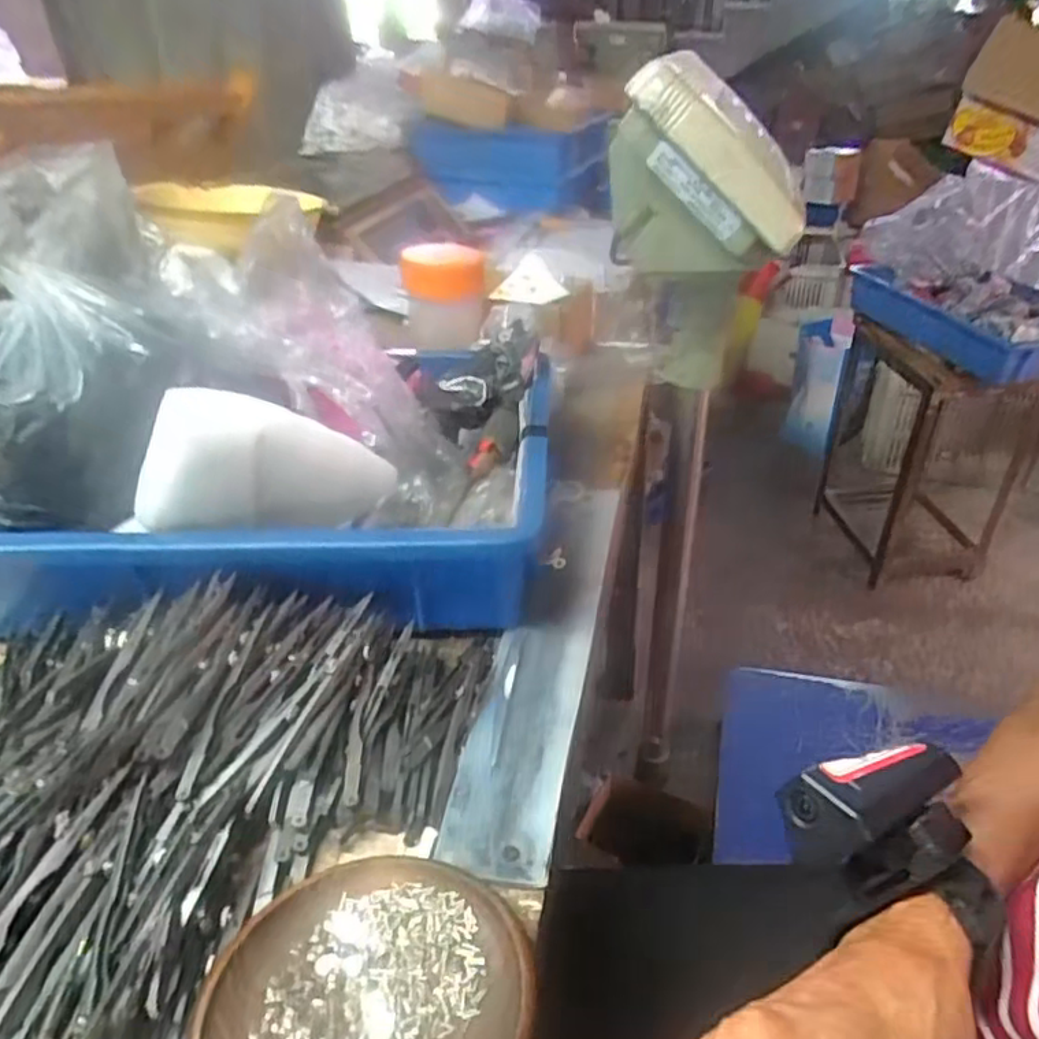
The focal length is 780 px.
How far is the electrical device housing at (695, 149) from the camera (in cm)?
59.5
